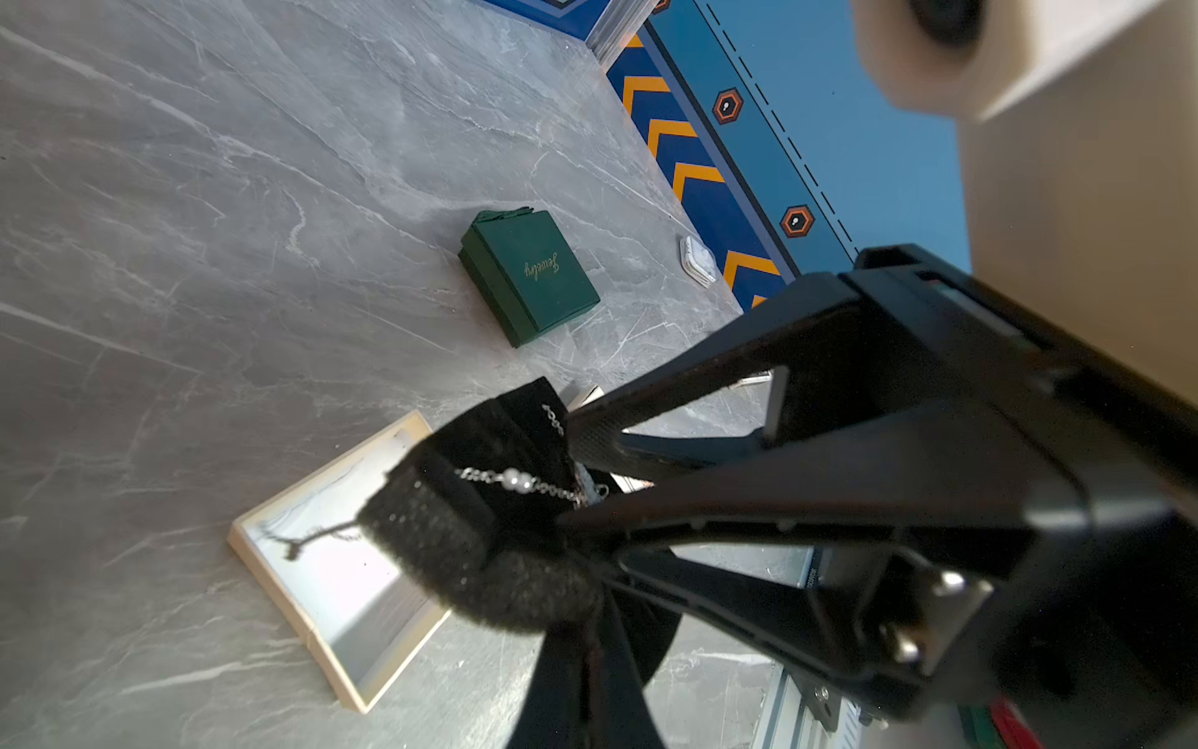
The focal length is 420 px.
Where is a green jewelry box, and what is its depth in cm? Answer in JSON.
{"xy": [526, 271], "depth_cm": 31.0}
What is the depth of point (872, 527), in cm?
7.1
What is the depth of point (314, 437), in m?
0.213
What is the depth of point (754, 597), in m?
0.097
